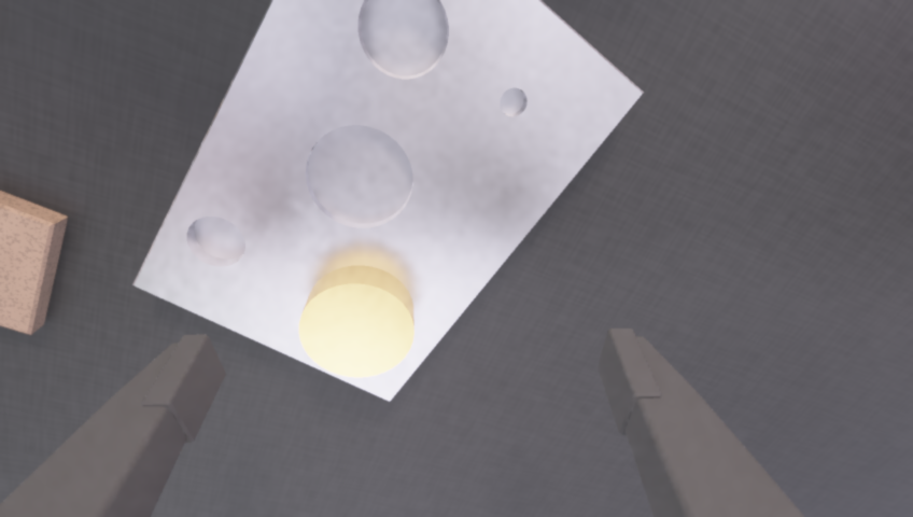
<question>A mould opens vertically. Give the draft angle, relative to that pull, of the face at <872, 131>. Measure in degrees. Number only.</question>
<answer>90</answer>
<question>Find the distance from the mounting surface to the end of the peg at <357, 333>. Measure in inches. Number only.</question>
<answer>0.5</answer>
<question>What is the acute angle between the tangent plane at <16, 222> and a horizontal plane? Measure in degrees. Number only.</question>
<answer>0</answer>
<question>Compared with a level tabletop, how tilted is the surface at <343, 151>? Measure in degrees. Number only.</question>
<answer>0</answer>
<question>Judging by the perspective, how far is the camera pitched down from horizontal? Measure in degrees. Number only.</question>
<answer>63</answer>
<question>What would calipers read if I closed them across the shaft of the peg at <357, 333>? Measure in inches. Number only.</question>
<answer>1.4</answer>
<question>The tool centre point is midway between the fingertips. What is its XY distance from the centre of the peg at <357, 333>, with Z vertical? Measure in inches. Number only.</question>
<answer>0.9</answer>
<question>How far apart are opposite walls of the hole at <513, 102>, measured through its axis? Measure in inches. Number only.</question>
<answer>0.3</answer>
